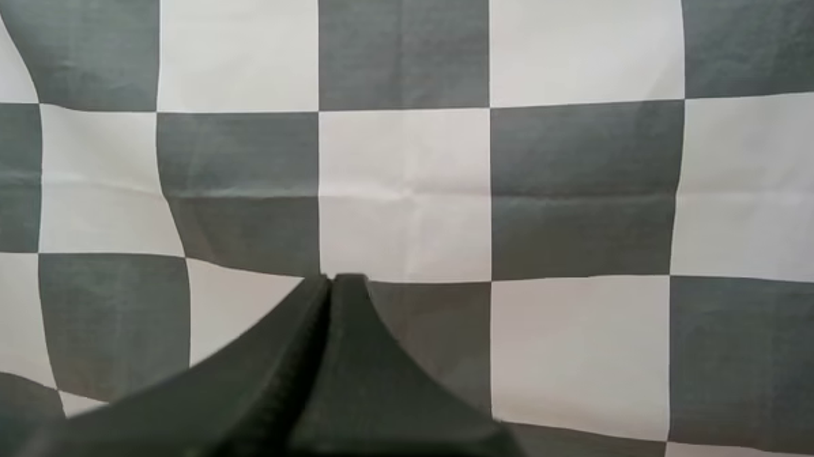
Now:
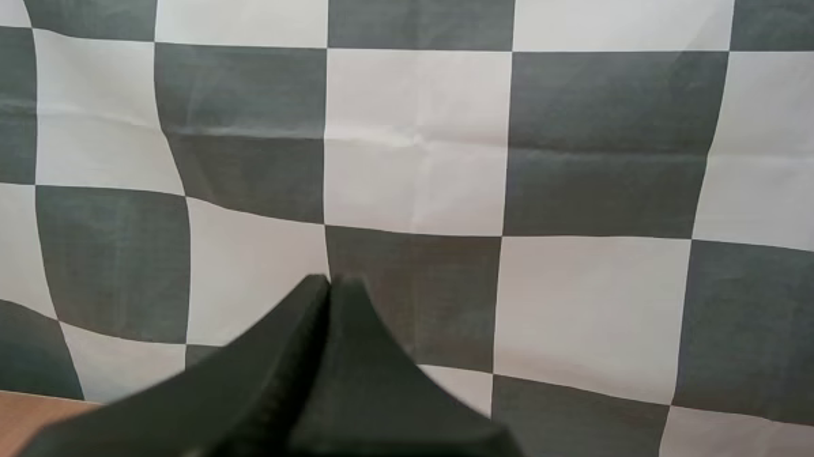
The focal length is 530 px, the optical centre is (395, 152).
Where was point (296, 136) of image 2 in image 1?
[292, 195]
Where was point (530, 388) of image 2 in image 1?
[529, 432]
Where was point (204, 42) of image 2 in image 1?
[203, 111]
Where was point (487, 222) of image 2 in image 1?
[476, 268]
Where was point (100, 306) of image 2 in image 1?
[100, 372]
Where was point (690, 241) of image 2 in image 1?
[669, 277]
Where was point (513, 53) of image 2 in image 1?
[491, 109]
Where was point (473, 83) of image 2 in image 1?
[455, 138]
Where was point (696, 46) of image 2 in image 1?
[654, 96]
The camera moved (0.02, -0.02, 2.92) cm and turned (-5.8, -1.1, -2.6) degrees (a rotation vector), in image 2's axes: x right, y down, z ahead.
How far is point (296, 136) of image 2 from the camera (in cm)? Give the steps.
Match in image 1: (292, 195)
Lens distortion: small
Without the rotation = (292, 195) rotated by (5.8, 1.1, 2.6) degrees = (302, 137)
Shift in x = 302 - 296 = 6 px, too small to triangulate
Depth by eye ≈ 46.1 cm
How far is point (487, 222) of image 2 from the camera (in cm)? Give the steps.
Match in image 1: (476, 268)
Lens distortion: small
Without the rotation = (476, 268) rotated by (5.8, 1.1, 2.6) degrees = (481, 217)
Shift in x = 481 - 487 = -6 px, too small to triangulate
Depth by eye ≈ 44.8 cm
